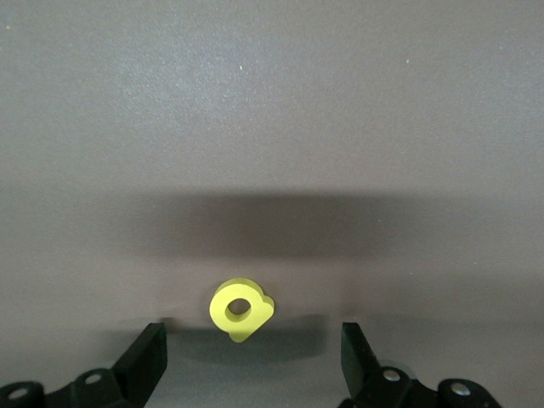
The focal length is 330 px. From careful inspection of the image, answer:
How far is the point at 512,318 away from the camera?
0.534ft

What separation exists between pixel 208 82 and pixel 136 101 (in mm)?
31

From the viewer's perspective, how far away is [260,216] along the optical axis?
0.146 metres

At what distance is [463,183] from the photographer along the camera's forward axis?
14.9cm

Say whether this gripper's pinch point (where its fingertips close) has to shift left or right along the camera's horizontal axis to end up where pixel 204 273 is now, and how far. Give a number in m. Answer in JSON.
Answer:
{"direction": "left", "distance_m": 0.022}

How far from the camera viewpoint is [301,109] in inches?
5.51

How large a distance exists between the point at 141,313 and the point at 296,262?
75 mm

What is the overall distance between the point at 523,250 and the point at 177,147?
16.8 centimetres

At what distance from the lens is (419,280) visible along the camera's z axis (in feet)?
0.513

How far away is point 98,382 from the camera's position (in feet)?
0.342

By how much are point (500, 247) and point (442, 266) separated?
0.096 feet

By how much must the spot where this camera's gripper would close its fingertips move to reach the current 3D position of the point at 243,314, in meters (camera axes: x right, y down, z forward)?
(-0.004, -0.013, -0.013)

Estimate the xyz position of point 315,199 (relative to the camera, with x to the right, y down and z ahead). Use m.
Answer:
(0.018, -0.004, 0.147)

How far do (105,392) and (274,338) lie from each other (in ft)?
0.254

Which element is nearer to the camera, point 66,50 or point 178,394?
point 66,50

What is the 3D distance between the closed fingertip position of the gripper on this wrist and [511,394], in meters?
0.138

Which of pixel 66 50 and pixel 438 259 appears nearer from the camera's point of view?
pixel 66 50

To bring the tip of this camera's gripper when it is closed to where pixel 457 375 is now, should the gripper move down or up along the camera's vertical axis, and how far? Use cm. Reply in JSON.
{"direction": "down", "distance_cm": 2.3}

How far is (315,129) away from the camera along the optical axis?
0.465ft

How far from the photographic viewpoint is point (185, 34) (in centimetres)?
13.2

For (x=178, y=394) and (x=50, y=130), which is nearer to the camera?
(x=50, y=130)

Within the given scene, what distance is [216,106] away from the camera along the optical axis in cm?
13.8

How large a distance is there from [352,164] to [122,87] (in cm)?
10.2

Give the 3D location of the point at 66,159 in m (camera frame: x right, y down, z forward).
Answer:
(-0.088, -0.020, 0.138)

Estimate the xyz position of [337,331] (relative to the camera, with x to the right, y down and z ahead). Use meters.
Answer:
(0.030, 0.059, 0.158)
